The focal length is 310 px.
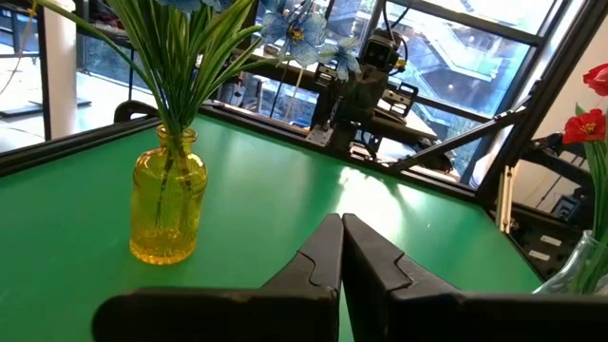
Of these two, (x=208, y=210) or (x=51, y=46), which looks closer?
(x=208, y=210)

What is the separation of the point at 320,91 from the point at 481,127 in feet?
1.71

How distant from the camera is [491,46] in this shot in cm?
300.9

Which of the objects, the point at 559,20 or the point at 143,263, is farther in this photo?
the point at 559,20

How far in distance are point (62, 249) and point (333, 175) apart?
1.531 feet

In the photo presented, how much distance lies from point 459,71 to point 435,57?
11.31 inches

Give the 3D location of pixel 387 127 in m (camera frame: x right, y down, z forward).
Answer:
(0.276, -0.159, 1.057)

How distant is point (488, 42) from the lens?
300.4cm

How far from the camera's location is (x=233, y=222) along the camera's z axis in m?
0.40

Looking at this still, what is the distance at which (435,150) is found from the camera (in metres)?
0.72

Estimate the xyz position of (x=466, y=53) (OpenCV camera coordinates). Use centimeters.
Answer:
(161.2, -121.2, 306.8)

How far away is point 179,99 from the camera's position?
0.804ft

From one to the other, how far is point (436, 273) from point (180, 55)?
1.348ft

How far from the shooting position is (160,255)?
0.991 ft

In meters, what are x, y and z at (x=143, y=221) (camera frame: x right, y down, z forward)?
(-0.154, 0.045, 0.289)

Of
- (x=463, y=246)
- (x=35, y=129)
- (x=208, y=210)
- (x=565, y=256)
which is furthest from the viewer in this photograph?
(x=35, y=129)

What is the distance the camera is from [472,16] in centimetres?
292.7

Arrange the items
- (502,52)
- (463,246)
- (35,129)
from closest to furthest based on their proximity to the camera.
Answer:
(463,246), (35,129), (502,52)

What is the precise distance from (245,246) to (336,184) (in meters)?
0.28

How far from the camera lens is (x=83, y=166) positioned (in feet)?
1.37

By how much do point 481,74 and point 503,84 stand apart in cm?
24.0

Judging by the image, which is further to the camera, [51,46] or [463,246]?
[51,46]

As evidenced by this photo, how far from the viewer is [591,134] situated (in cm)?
25.5
